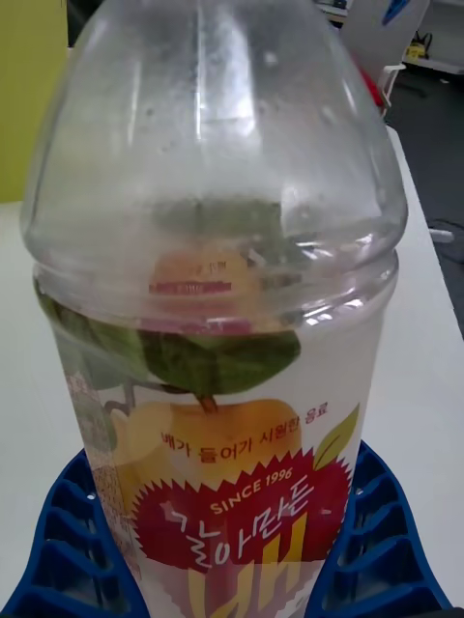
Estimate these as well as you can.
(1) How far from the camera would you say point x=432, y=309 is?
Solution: 36.3 cm
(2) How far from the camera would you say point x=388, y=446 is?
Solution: 25.3 cm
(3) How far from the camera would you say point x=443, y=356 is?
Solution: 32.0 cm
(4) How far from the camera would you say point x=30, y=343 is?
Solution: 26.5 cm
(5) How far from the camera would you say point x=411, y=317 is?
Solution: 35.0 cm
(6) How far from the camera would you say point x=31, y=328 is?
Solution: 27.4 cm
